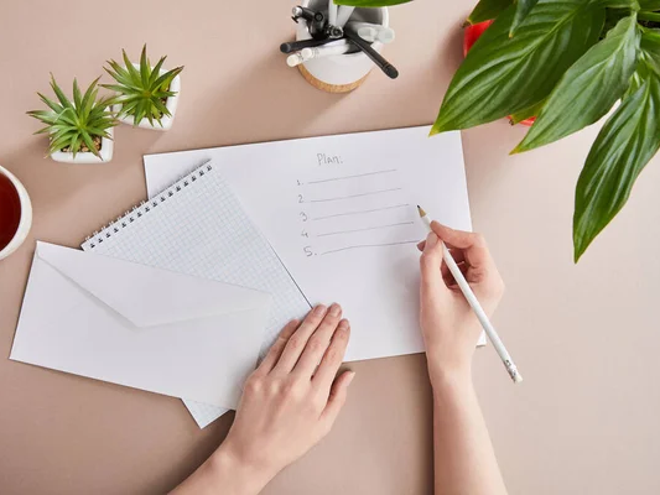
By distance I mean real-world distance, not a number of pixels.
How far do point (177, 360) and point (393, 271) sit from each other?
1.04ft

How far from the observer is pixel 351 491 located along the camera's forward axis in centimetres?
76

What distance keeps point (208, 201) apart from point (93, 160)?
0.15m

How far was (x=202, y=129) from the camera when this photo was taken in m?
0.74

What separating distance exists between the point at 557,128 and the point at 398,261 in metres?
0.33

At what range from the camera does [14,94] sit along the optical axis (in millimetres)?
716

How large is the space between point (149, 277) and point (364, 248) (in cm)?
30

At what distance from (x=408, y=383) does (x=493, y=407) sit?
13cm

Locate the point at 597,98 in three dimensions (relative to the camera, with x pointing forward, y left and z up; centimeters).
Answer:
(48, -23, 13)

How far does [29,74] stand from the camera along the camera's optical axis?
717mm

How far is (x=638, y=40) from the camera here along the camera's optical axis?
482 mm

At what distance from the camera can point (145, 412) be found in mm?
735

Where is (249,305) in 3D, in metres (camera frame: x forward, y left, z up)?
(0.75, 0.11, -0.08)

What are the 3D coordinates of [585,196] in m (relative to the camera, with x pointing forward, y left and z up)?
(0.49, -0.23, 0.05)

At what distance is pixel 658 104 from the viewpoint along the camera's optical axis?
50 cm

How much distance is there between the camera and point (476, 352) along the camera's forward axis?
790mm

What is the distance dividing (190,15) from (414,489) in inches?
28.2

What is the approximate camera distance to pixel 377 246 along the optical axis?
766mm
